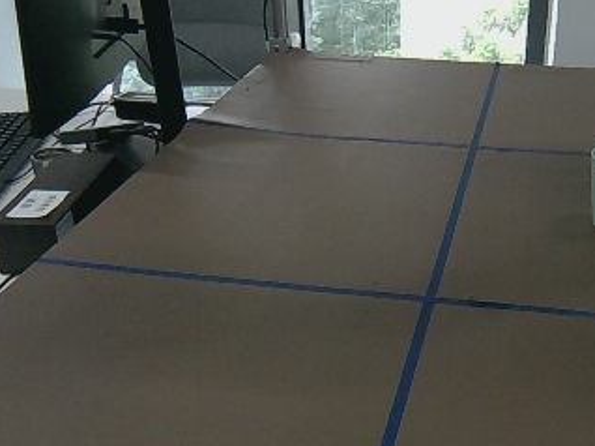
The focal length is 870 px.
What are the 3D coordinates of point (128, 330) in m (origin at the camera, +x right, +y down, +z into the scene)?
(-0.148, 0.096, 0.789)

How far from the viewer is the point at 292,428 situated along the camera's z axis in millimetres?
653

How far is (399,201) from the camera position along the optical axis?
1.005 m

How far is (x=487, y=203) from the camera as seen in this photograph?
3.247ft

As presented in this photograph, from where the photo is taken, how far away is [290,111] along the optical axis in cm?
129.7

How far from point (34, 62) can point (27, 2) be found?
0.222ft

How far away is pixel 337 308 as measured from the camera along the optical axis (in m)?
0.802

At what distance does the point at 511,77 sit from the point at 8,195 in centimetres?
78.5

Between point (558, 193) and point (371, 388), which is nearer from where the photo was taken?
point (371, 388)

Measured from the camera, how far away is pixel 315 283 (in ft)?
2.774

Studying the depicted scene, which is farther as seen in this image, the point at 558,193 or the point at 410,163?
the point at 410,163

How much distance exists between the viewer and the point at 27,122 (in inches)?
59.24

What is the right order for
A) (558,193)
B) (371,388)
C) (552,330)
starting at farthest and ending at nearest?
(558,193), (552,330), (371,388)

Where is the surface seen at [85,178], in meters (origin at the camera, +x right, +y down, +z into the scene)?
(-0.277, -0.056, 1.204)

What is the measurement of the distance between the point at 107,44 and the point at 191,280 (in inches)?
22.78

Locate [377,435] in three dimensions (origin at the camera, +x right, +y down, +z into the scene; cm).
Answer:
(5.9, 15.8, 63.7)

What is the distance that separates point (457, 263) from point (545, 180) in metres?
0.245

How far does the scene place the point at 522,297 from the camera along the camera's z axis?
31.61 inches

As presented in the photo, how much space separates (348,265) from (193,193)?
255 millimetres

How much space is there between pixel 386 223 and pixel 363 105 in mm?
397

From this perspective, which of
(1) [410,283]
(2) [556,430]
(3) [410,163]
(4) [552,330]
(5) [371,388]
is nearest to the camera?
(2) [556,430]

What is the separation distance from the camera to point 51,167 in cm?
124.1

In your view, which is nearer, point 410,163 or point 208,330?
point 208,330
